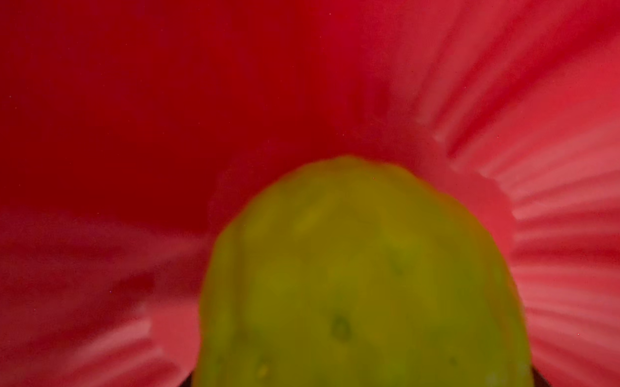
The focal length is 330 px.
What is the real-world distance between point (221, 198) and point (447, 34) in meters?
0.079

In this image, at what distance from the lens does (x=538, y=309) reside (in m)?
0.125

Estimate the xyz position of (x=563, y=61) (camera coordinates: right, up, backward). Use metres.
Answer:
(0.071, 0.035, -0.081)

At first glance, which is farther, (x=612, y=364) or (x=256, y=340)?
(x=612, y=364)

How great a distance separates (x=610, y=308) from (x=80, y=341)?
171 millimetres

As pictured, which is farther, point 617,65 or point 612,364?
point 612,364

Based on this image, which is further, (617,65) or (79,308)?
(79,308)

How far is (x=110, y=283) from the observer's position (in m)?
0.104

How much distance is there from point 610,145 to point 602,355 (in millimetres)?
76

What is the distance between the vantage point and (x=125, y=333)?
111mm

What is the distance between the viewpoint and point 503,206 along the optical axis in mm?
115

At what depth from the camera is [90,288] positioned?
101 mm

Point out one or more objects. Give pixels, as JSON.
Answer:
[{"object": "bumpy lime-green ball", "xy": [361, 310]}]

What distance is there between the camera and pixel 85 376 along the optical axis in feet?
0.349

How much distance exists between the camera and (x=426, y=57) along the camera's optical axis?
9.0 cm

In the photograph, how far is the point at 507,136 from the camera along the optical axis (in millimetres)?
102

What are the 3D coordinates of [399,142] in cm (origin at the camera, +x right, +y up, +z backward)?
(3.0, 1.6, -10.5)

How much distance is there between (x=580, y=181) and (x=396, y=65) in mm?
76
